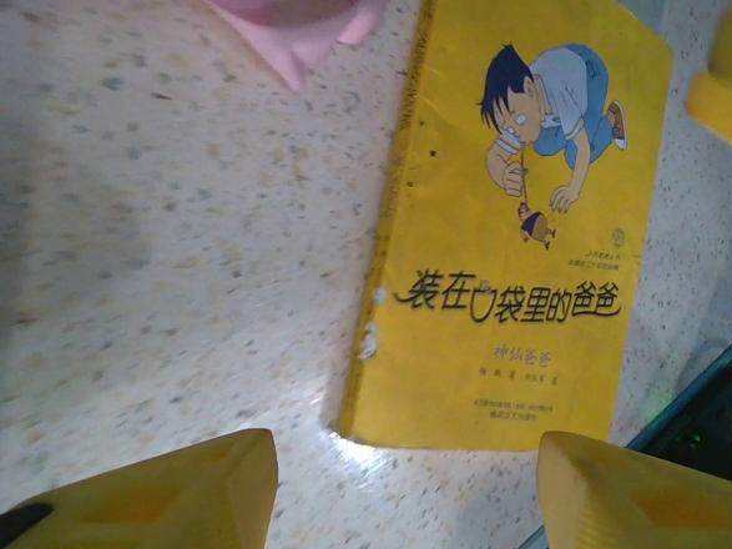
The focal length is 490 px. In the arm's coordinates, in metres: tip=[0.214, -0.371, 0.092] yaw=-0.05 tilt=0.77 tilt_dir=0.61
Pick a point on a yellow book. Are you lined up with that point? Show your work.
Yellow book: pixel (500, 295)
Spot straight below the gripper: (259, 380)
Offset right in the image ≈ 0.094 m
Offset up in the image ≈ 0.025 m
Image right, in the arm's axes = (cos(yaw), sin(yaw)) = (cos(-0.05), sin(-0.05)) = (0.999, -0.050)
Image up, in the arm's axes = (-sin(yaw), cos(yaw)) = (0.050, 0.999)
Move = offset right × image right + offset up × image up = 0.094 × (0.999, -0.050) + 0.025 × (0.050, 0.999) = (0.095, 0.020) m
New position = tip + move = (0.214, -0.371) + (0.095, 0.020) = (0.309, -0.351) m
Distance to move = √(0.095² + 0.020²) = 0.097 m
Lined up (within 0.02 m)? 0.097 ≥ 0.02, so no
